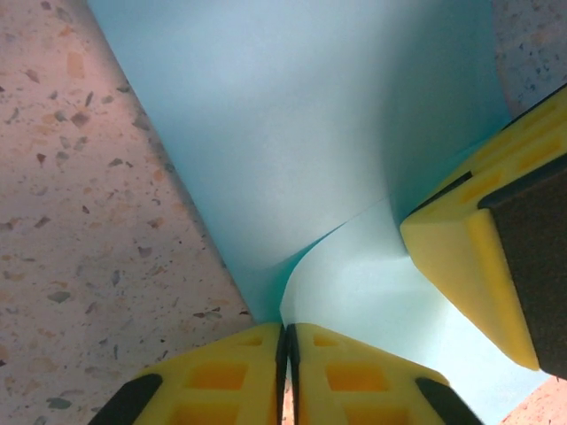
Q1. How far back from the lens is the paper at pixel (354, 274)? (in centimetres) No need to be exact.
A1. Approx. 10 centimetres

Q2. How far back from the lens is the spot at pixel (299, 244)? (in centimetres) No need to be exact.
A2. Approx. 9 centimetres

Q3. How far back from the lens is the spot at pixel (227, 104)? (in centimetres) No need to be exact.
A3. Approx. 8 centimetres

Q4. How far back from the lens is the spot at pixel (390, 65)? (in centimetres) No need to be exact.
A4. Approx. 9 centimetres

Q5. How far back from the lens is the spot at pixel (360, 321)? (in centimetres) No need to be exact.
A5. Approx. 10 centimetres

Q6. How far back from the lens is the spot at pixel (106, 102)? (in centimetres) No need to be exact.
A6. Approx. 8 centimetres

